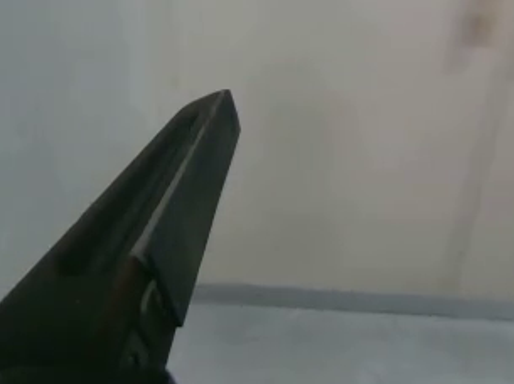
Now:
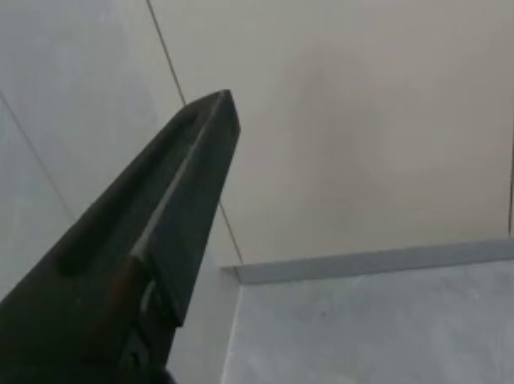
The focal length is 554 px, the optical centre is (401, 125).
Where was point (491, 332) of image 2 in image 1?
[412, 383]
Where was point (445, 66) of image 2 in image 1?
[419, 137]
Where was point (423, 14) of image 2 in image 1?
[410, 89]
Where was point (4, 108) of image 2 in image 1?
[19, 119]
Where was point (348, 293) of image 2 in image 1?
[283, 324]
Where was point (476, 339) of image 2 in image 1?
out of view
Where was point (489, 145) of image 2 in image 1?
[444, 212]
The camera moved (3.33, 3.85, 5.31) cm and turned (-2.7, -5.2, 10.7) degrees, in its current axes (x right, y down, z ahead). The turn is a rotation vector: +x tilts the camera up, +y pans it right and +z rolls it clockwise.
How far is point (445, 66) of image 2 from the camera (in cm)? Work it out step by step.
In image 1: (419, 137)
Lens distortion: small
With the camera's turn undone = (419, 137) rotated by (2.7, 5.2, -10.7) degrees = (469, 103)
Parallax in y = 103 − 66 = 37 px
Pixels from centre = 103 − 125 = -22 px
Depth = (focal length × move down − pixels from centre × move ahead) ÷ parallax = (554 × 3.85 − (-22) × 5.31) ÷ 37 = (2132.9 − (-116.82)) ÷ 37 = 2249.72 ÷ 37 = 60.8 cm
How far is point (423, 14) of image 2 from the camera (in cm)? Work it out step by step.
In image 1: (410, 89)
Lens distortion: small
With the camera's turn undone = (410, 89) rotated by (2.7, 5.2, -10.7) degrees = (451, 57)
Parallax in y = 57 − 14 = 43 px
Pixels from centre = 57 − 125 = -68 px
Depth = (focal length × move down − pixels from centre × move ahead) ÷ parallax = (554 × 3.85 − (-68) × 5.31) ÷ 43 = (2132.9 − (-361.08)) ÷ 43 = 2493.98 ÷ 43 = 58.0 cm
